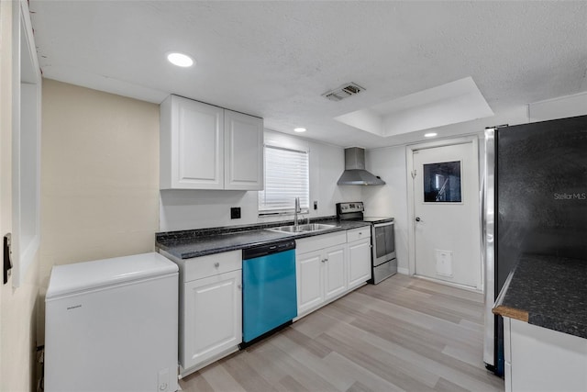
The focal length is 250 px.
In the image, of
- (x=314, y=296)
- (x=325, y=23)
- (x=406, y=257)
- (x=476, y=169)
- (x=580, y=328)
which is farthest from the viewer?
(x=406, y=257)

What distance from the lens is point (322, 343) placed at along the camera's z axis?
2.21 meters

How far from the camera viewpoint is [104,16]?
3.89 ft

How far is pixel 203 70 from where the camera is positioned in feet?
5.54

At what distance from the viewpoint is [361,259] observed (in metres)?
3.43

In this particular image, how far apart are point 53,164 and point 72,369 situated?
135 cm

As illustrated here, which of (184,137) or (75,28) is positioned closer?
(75,28)

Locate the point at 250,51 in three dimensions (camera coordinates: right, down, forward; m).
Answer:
(-0.25, -0.85, 1.48)

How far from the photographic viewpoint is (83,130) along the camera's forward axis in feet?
6.27

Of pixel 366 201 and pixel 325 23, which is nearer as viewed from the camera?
pixel 325 23

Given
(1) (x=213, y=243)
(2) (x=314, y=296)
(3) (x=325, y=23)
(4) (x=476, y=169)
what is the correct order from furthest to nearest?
(4) (x=476, y=169), (2) (x=314, y=296), (1) (x=213, y=243), (3) (x=325, y=23)

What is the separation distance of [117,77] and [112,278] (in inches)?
53.9

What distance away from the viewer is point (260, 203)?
3.07 metres

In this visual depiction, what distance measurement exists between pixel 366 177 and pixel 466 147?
1.41 m

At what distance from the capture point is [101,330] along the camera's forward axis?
1437 mm

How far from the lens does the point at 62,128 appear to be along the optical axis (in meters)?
1.83

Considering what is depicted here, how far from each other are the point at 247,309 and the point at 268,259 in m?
0.44

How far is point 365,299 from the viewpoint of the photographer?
122 inches

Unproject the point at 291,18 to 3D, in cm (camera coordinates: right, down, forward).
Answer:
(-1, -86, 121)

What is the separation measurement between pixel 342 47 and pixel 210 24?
728 millimetres

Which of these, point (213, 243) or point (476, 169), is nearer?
point (213, 243)

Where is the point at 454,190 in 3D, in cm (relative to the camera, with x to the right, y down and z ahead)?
(233, -8, 362)

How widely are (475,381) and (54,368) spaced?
2.59 metres
